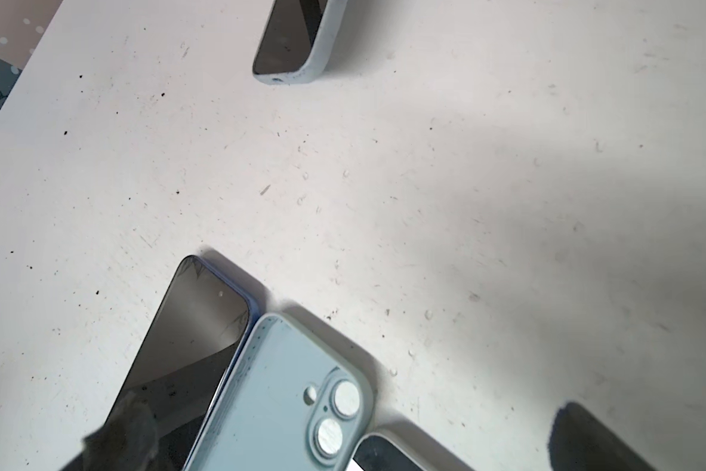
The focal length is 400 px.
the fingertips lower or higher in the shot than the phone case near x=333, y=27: lower
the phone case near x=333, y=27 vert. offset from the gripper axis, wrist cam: 64 millimeters up
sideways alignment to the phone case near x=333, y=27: 10 millimeters left
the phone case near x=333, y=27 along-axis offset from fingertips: 170 millimeters
